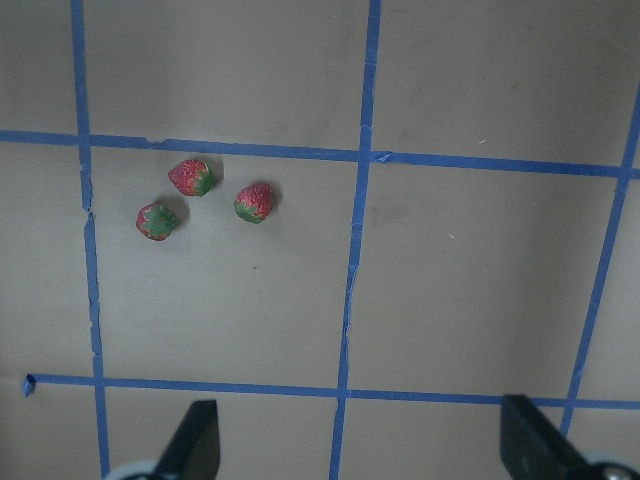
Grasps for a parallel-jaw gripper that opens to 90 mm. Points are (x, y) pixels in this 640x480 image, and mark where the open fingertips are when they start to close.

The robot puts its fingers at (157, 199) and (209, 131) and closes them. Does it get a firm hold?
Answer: No

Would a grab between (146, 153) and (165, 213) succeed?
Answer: No

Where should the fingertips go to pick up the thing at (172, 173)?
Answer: [[180, 149], [211, 205]]

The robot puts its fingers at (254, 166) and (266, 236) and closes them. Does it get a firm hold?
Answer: Yes

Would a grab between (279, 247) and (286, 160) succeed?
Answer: No

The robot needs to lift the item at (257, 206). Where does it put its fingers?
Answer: [[229, 185], [279, 219]]

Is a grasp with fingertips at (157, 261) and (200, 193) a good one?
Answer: No

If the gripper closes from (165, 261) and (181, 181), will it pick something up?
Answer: No

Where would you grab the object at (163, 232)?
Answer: [[140, 194], [178, 244]]

